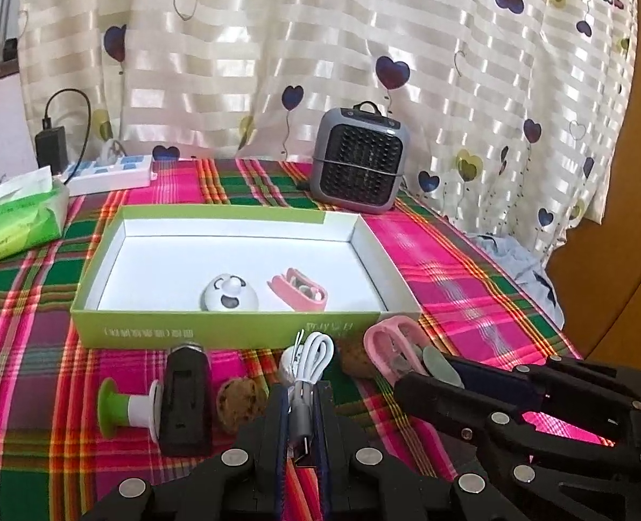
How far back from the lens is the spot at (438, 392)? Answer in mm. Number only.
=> 114
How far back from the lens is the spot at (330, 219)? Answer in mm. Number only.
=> 339
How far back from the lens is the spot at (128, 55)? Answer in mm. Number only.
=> 347
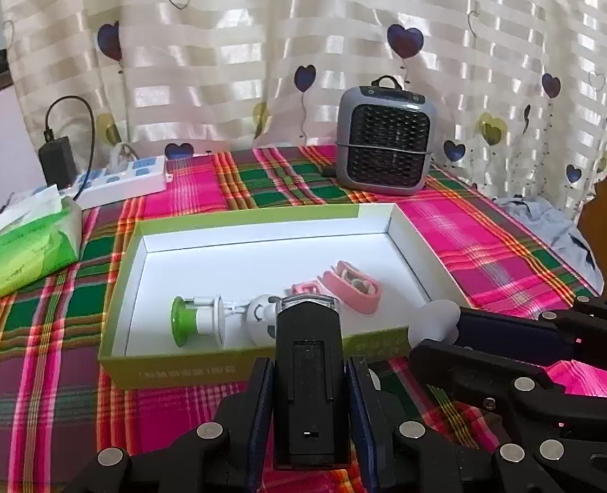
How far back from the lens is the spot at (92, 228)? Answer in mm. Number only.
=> 330
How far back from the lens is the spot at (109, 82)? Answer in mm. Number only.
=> 380
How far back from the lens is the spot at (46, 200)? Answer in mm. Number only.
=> 259
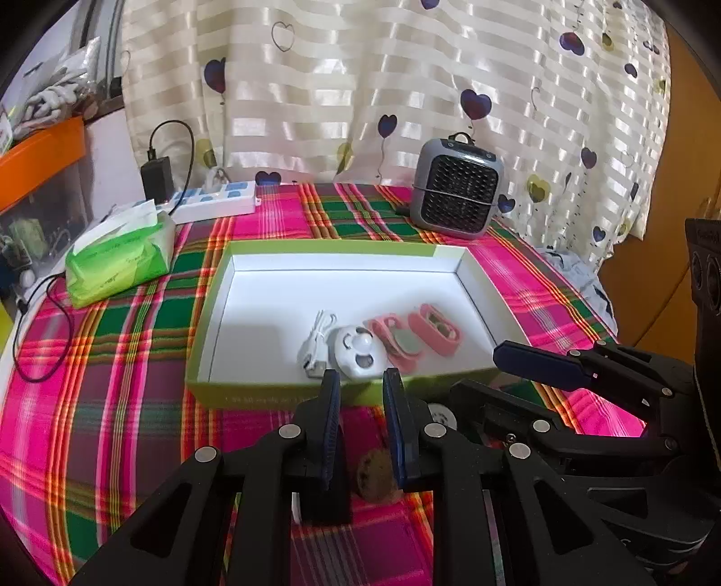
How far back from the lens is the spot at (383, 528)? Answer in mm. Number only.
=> 117
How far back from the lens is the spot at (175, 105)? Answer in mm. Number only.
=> 264
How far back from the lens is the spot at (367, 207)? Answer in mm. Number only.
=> 411
